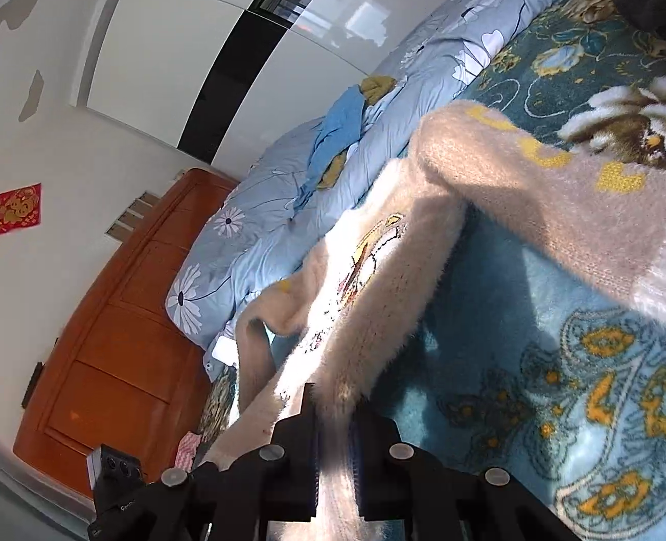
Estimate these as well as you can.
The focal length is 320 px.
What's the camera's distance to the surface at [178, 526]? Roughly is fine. 0.05 m.
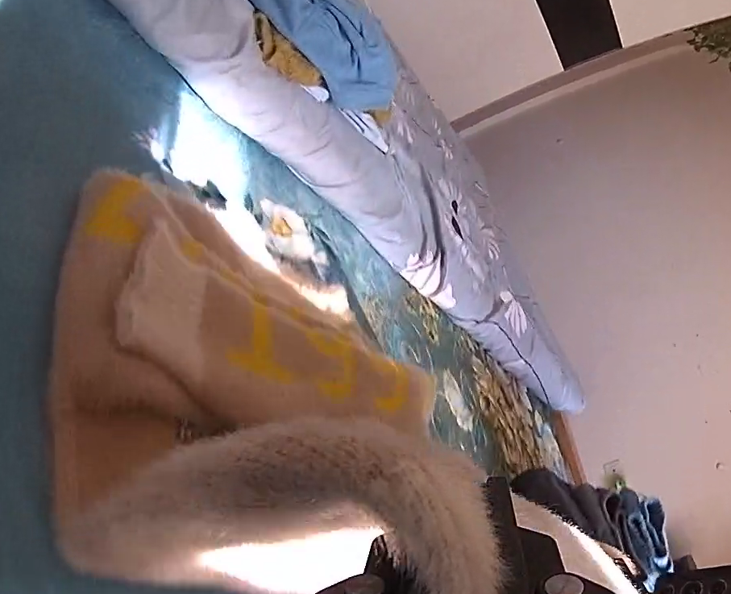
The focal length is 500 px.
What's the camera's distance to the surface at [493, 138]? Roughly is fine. 3.51 m.
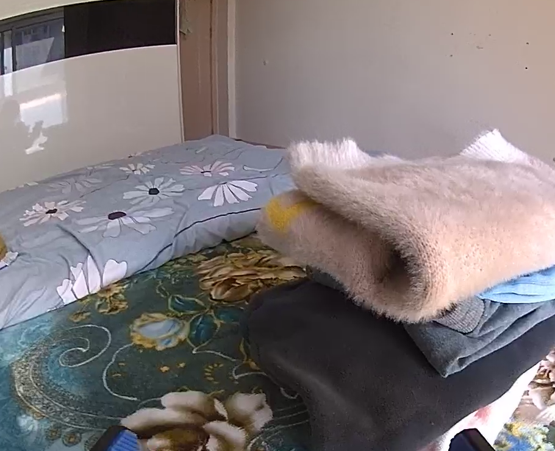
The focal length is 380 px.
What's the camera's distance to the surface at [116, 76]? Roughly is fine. 1.65 m.
